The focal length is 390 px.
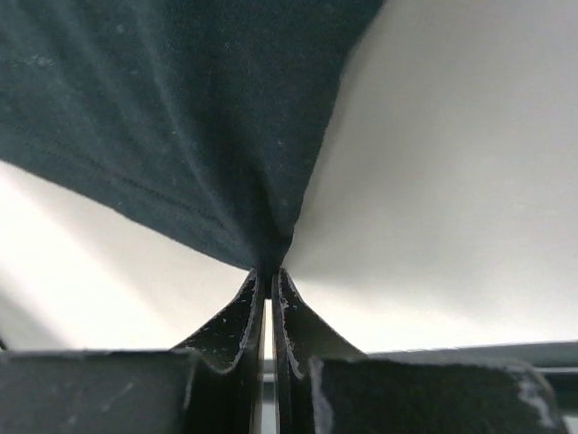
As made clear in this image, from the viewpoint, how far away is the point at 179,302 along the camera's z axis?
0.658 ft

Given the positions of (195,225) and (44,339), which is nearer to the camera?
(195,225)

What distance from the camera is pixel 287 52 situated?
0.09 m

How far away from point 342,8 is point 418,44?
0.059 feet

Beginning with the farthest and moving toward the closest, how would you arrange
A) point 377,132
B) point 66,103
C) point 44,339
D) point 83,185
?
point 44,339, point 83,185, point 66,103, point 377,132

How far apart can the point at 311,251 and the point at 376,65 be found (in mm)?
69

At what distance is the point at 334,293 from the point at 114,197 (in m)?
0.10

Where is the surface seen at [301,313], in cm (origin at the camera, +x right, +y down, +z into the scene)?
(0.3, 2.4, 9.8)

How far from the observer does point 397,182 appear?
0.357ft

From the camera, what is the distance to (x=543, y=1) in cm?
7.3

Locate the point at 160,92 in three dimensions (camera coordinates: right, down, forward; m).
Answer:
(-0.037, -0.036, 0.112)

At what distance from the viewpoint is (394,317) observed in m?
0.15

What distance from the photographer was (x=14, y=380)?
0.03 metres

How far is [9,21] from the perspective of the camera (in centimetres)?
12.0

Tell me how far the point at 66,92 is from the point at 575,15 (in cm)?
14.0

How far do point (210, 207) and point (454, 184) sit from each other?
0.08 m

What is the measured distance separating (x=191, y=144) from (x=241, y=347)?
0.216ft

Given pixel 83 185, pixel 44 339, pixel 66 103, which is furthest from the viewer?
pixel 44 339

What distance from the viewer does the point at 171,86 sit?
0.348ft

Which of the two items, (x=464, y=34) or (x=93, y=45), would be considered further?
(x=93, y=45)

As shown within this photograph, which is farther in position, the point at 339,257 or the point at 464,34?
the point at 339,257

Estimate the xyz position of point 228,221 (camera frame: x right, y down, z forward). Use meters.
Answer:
(-0.021, 0.002, 0.134)

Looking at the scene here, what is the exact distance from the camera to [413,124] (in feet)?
0.32
